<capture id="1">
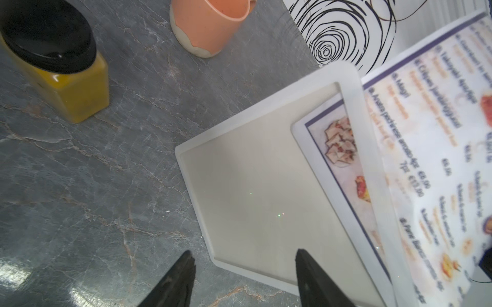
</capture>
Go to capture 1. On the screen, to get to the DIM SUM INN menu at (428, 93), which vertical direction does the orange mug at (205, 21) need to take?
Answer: down
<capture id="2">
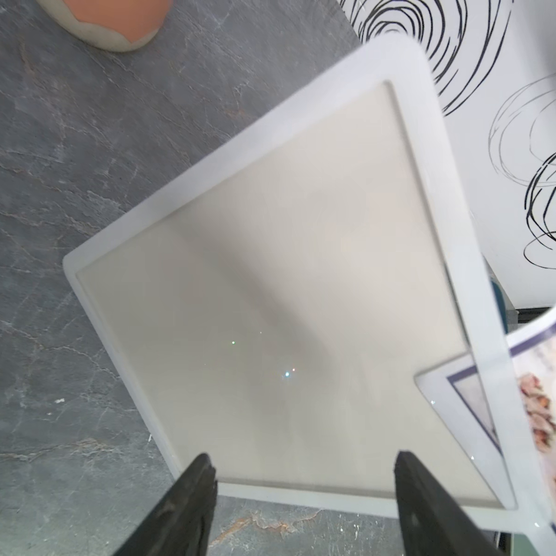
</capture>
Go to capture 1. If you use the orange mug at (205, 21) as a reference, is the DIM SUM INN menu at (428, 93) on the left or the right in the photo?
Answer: right
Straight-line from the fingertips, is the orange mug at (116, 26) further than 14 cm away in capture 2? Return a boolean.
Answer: True
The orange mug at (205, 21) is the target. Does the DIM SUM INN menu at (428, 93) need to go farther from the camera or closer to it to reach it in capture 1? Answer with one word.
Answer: farther
